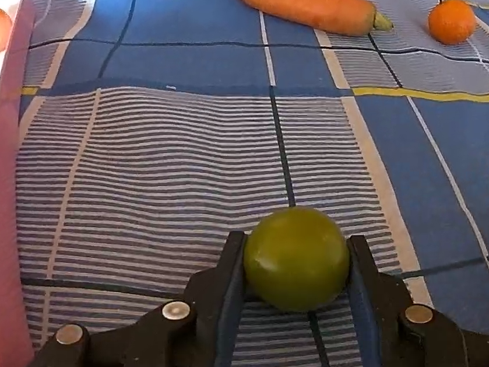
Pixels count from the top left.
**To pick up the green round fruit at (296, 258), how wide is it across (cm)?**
Somewhere near 3.2 cm.

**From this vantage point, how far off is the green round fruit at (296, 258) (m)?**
It's roughly 0.099 m from the lens.

